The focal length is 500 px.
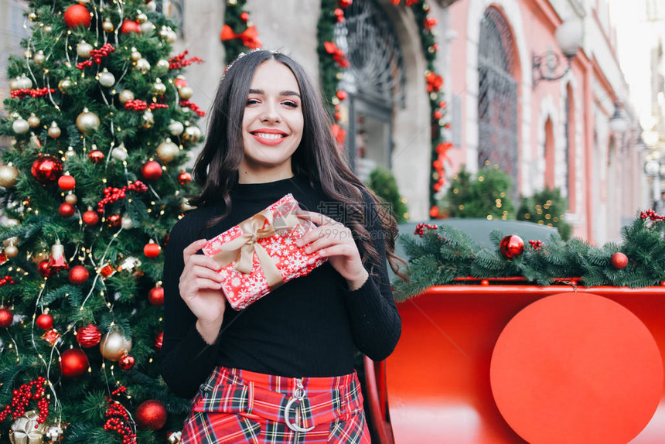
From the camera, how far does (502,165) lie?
9.81 m

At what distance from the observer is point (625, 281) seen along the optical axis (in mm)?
1746

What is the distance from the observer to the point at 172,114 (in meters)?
2.23

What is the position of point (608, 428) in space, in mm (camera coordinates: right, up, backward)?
(954, -714, -1713)

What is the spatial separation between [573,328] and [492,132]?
8.33 metres

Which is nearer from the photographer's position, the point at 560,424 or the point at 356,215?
the point at 356,215

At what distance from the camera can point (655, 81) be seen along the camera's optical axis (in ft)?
62.2

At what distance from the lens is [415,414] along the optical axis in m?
1.89

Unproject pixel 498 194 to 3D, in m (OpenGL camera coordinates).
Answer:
(1.85, 0.31, -5.54)

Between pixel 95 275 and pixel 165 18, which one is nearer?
pixel 95 275

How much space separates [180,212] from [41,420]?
38.0 inches

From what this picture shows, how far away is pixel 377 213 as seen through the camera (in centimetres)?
140

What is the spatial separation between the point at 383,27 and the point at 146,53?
5.18 m

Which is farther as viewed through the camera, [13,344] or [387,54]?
[387,54]

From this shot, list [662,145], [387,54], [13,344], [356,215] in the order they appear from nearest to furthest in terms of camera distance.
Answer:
[356,215]
[13,344]
[387,54]
[662,145]

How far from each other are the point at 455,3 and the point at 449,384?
284 inches

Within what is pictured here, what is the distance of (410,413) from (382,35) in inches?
232

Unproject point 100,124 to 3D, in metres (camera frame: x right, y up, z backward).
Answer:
(-0.97, 0.41, -2.07)

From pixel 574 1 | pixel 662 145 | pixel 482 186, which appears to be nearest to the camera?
pixel 482 186

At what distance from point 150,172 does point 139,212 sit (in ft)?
0.57

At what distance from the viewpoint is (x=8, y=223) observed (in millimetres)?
2076

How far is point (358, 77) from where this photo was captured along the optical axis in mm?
6422

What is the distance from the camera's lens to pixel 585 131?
48.0ft
